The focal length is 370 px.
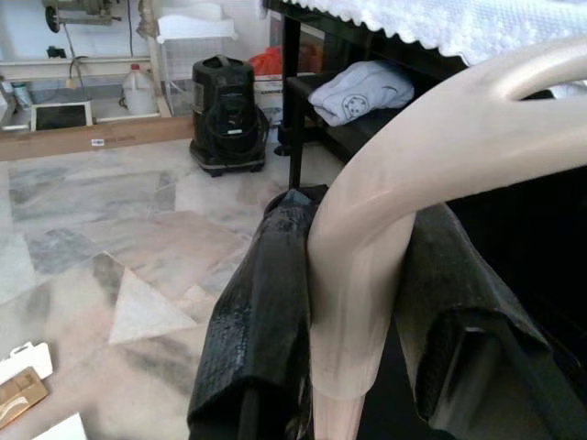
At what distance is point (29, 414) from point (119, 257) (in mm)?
449

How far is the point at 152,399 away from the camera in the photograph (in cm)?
79.8

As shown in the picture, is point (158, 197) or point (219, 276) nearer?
point (219, 276)

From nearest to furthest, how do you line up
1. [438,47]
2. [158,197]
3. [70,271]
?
[438,47] < [70,271] < [158,197]

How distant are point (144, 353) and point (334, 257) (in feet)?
3.081

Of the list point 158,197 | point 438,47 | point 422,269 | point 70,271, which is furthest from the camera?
point 158,197

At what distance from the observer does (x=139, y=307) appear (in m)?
0.972

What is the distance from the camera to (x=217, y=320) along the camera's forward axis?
6.4 cm

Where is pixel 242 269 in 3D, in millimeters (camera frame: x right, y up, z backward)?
(-10, -11, -72)

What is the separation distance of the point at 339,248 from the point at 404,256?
0.015 m

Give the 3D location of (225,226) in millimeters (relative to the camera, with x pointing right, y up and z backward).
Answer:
(-229, -44, -1247)

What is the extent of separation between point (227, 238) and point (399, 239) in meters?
1.162

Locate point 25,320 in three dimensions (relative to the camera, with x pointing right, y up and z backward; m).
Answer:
(-0.665, -0.265, -0.922)

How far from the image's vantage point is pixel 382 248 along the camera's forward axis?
0.067m

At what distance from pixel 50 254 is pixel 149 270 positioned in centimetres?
30.7

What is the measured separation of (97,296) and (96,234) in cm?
26.6

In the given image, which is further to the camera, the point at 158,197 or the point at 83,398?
the point at 158,197

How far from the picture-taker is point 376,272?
70mm

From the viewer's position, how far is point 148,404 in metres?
0.787

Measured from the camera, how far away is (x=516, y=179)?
0.242ft

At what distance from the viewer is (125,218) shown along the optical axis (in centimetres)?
125.1

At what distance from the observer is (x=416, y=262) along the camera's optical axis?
0.225ft
